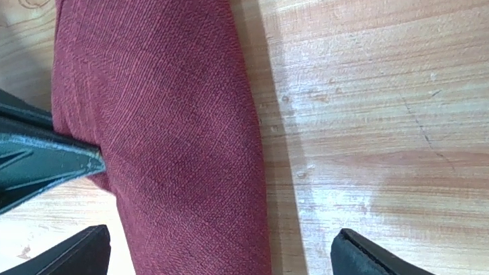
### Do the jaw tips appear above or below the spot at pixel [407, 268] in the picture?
above

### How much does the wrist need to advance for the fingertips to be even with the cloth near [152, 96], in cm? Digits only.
4.7

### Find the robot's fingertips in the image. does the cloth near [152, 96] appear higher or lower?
higher

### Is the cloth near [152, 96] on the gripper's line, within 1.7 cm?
no

